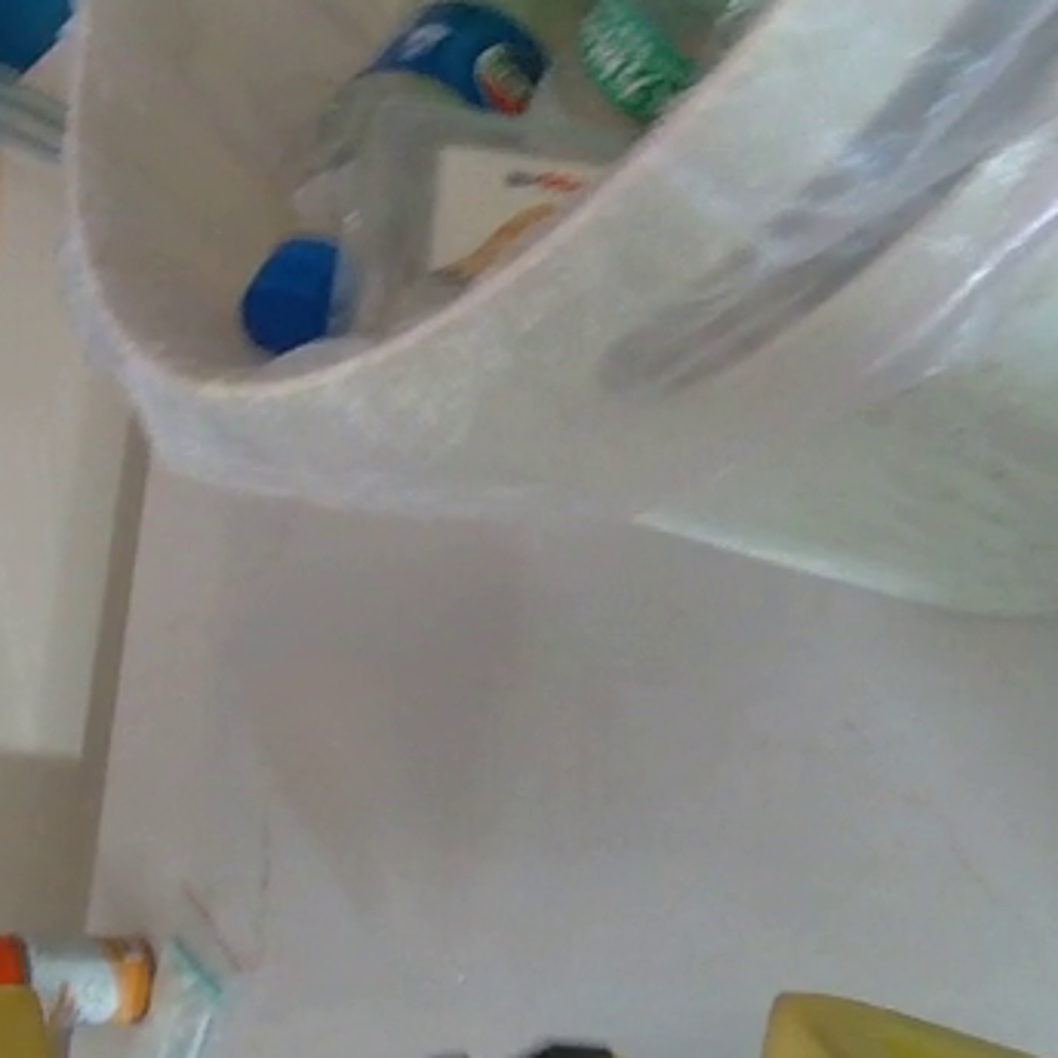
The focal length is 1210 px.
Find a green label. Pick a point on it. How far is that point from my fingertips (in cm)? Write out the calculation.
Where the fingertips would meet: at (405, 1047), depth ≈ 9.4 cm
Green label: at (628, 59), depth ≈ 26.0 cm
Ahead = object depth − fingertip depth = 26.0 − 9.4 = 16.6 cm
Right of the fingertips ≈ 5.1 cm
Down from the fingertips ≈ -15.4 cm
Straight-line distance = √(ahead² + right² + down²) = √(16.6² + 5.1² + (-15.4)²) = 23.2 cm
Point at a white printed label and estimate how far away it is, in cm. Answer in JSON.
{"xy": [499, 198], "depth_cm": 22.8}
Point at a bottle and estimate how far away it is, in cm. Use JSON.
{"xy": [505, 1], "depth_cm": 33.7}
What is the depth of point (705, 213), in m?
0.160
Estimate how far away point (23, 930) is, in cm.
86.9
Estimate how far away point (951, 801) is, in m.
0.403
